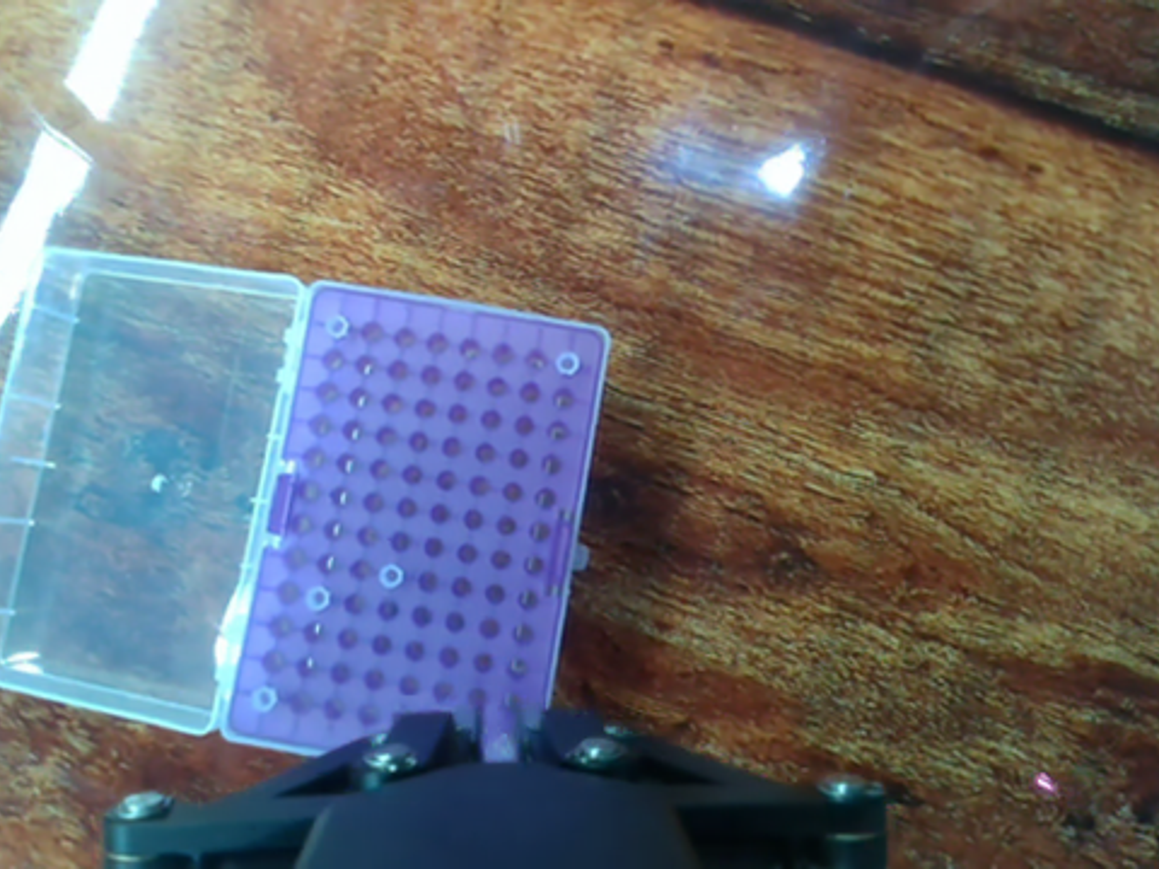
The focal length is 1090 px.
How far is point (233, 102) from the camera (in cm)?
34.6
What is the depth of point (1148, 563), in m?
0.321
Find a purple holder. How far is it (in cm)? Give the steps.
Pixel: (423, 486)
Edges: (265, 508), (572, 558)
Span in pixels = sqrt((572 - 265)**2 + (558 - 508)**2) = 311 px
Actual span ~ 8.1 cm
Distance from the camera = focal length * actual span / span in pixels = 1090 * 8.1 / 311 = 28.4 cm
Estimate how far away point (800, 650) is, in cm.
32.2
